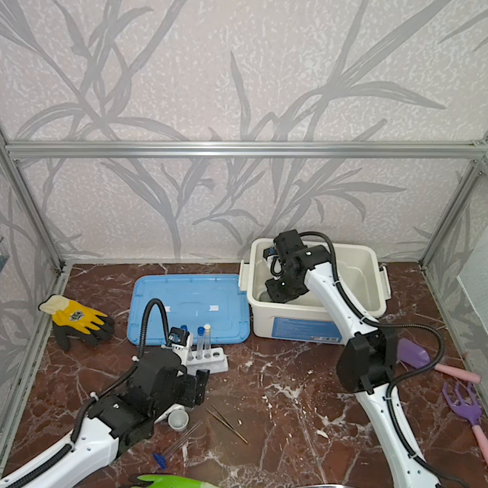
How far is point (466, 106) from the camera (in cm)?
91.7
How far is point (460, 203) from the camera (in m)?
1.08
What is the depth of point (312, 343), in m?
1.05
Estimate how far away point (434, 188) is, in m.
1.10
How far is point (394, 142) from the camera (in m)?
0.98
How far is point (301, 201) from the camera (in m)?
1.13
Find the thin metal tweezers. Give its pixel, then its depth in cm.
(223, 419), 90.3 cm
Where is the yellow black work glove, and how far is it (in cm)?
(72, 321), 107.0 cm
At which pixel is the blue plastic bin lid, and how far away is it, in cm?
(221, 302), 113.5 cm
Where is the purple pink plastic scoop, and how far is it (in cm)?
(416, 356), 101.9 cm
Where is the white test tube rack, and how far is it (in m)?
(213, 360), 0.973 m
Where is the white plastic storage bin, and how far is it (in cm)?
(366, 281), 104.0 cm
